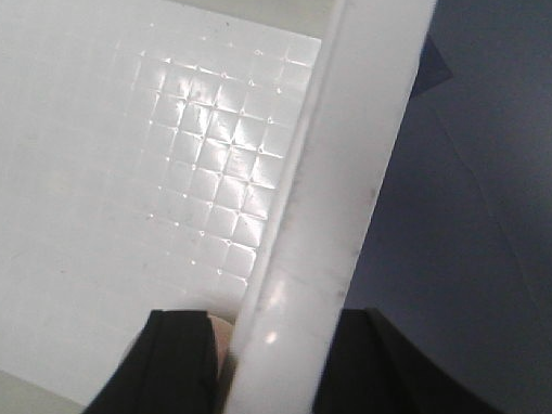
Operator: depth from camera for the point at (128, 59)
Measure in cm. Format: JSON
Robot: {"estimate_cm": 33}
Operator: how far away is the point at (272, 136) from the camera in this shot
Measure in cm. Format: JSON
Robot: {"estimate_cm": 32}
Operator: How far away does the point at (157, 262) sit from the point where this was shot? Measure in cm. Format: JSON
Robot: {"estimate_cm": 33}
Operator: So how much further back is the point at (36, 65) than the point at (332, 210), then? Measure in cm. Format: JSON
Robot: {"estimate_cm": 26}
